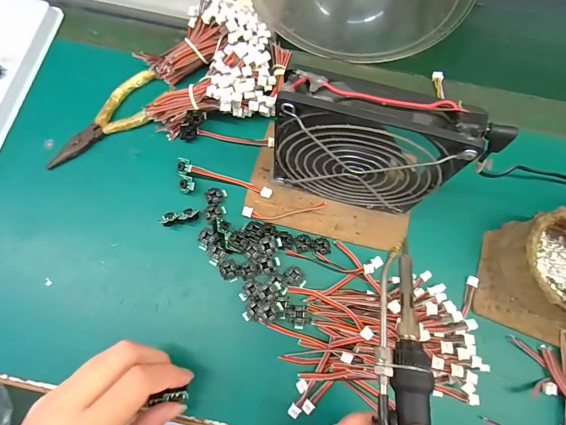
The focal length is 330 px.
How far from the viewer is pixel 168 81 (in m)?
0.32

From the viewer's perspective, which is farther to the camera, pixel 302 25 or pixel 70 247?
pixel 302 25

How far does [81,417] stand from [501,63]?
0.50 metres

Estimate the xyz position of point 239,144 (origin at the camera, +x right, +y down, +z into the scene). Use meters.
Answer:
(-0.043, -0.067, 0.324)

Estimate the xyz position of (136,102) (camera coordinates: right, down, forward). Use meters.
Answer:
(-0.145, -0.108, 0.322)

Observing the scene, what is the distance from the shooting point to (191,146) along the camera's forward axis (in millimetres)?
309

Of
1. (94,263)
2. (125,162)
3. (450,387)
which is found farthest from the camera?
(125,162)

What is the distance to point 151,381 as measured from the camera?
193mm

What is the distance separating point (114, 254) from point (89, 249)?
0.072ft

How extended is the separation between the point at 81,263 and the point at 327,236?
0.21m

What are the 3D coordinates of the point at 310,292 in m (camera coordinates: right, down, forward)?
(0.022, 0.064, 0.260)

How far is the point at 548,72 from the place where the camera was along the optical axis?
36.6 cm

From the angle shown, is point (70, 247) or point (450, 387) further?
point (70, 247)

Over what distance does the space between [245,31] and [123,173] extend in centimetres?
17.3

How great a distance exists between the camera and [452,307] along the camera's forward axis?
26.1 centimetres

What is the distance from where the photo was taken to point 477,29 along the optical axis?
1.252 ft

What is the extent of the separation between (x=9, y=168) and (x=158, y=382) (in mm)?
240

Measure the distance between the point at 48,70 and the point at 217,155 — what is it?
0.19 m

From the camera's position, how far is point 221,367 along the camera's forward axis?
0.26 meters

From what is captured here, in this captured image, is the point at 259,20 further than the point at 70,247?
Yes

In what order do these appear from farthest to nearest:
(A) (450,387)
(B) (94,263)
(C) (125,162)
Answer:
(C) (125,162), (B) (94,263), (A) (450,387)

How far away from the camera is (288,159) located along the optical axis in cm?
24.2

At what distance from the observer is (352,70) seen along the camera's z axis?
0.35m
